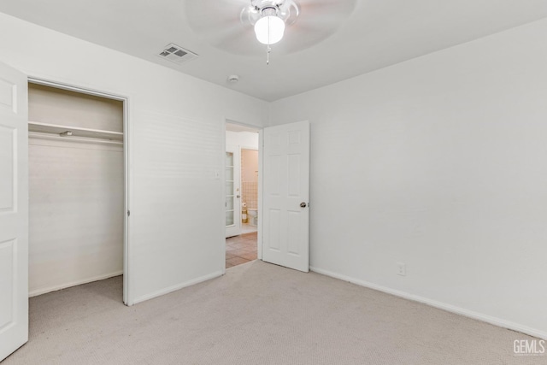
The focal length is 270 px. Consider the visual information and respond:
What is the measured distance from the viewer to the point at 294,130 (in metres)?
3.72

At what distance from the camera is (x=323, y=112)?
11.6 ft

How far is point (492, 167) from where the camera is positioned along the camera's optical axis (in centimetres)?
233

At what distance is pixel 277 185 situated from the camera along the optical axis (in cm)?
395

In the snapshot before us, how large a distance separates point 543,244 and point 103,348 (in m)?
3.47

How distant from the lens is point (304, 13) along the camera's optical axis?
5.85 feet

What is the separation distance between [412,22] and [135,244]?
320 centimetres

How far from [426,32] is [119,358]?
347 centimetres

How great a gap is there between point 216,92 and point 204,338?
2.75 m

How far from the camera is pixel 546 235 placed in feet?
6.91

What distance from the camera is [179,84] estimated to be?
10.0ft

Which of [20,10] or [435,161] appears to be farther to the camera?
[435,161]

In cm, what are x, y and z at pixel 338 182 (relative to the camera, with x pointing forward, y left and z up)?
(339, -83, 0)

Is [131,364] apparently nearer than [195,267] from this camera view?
Yes

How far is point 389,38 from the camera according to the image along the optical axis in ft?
7.68

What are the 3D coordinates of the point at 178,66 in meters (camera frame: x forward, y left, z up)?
(2.90, 1.04, 1.27)

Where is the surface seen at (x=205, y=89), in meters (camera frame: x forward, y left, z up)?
(3.32, 0.85, 1.16)

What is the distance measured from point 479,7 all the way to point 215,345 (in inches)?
124

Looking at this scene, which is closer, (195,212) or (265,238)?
(195,212)

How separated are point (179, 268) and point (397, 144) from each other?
111 inches

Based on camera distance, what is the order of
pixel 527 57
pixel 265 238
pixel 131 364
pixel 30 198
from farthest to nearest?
1. pixel 265 238
2. pixel 30 198
3. pixel 527 57
4. pixel 131 364

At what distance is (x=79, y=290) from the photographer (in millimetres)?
3006

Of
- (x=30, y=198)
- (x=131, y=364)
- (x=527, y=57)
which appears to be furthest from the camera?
(x=30, y=198)
